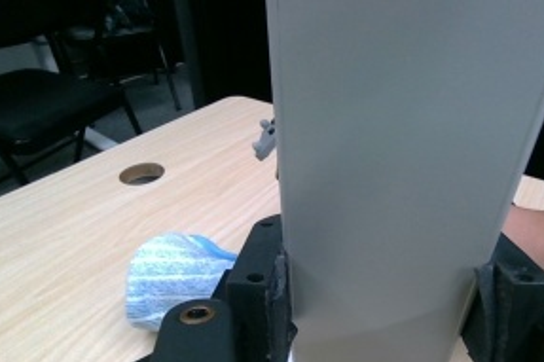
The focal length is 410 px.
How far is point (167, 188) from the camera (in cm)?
44.9
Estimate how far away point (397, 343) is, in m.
0.099
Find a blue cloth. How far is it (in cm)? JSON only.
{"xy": [181, 264], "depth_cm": 28.3}
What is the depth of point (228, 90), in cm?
154.7
